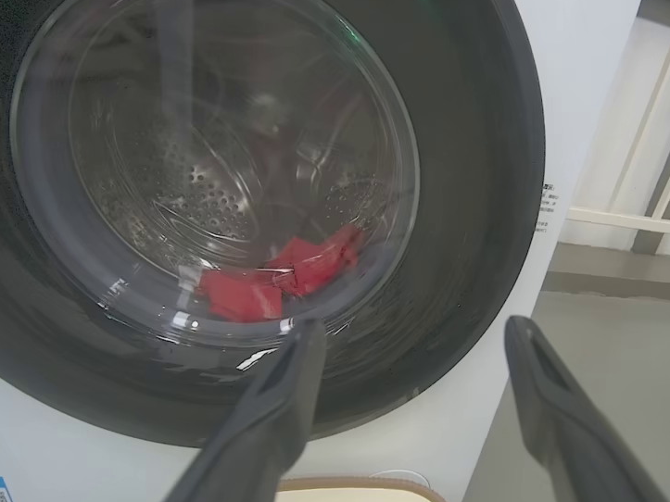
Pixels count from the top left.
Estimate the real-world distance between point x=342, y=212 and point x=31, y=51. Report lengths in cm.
26.2 cm
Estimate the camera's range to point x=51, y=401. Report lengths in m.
0.424 m
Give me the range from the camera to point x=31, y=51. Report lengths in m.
0.335 m
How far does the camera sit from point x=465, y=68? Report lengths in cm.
31.0 cm
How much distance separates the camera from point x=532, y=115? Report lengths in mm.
313 mm
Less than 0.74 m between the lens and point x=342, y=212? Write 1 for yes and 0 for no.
1
